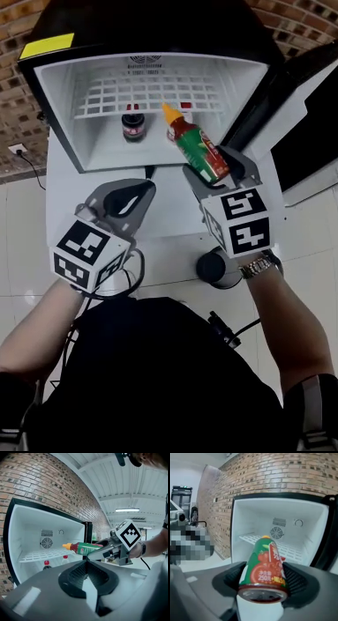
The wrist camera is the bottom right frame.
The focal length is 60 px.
Q1. how about the bottle at (264, 570), is it farther than 10 cm from the camera
Reply YES or NO.
A1. NO

Q2. depth from camera for the point at (220, 496)
I need it in centimetres.
A2. 111.8

Q3. which of the point at (258, 536) and the point at (233, 478) does the camera see from farther away
A3. point at (233, 478)

Q4. Camera-to-point at (298, 541) range? I need it in centimetres.
A4. 31.0

Q5. Tell me the distance from the viewpoint to the point at (301, 560). I need it in centimetres.
A5. 19.0

Q6. How far away from the viewer does the point at (299, 501) sit? I need it in centimetres.
A6. 12.8

Q7. Can you estimate how far the bottle at (264, 570) is from the point at (258, 536)? I need it in centimetres.
A7. 35.5

Q8. Find the distance between the point at (233, 500) and the camera. I need it in centimetres.
A8. 29.5

